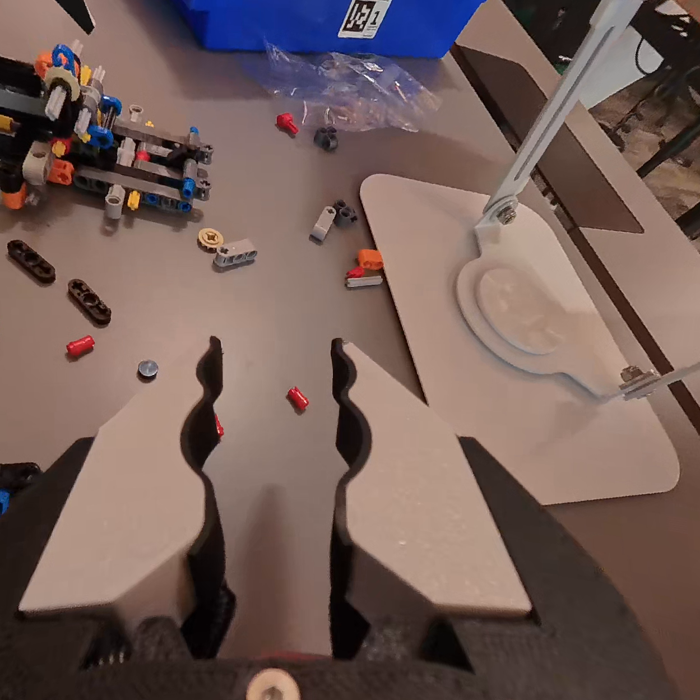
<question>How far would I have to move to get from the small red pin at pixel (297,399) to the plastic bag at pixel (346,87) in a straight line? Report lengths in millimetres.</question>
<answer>262</answer>
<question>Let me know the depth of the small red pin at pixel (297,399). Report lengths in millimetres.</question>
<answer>196</answer>
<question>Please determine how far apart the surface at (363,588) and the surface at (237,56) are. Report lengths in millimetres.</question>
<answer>369</answer>
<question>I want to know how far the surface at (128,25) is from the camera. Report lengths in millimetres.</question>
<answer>296</answer>
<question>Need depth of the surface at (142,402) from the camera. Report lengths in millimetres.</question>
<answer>95</answer>
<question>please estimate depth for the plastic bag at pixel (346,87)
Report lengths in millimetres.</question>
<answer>351</answer>
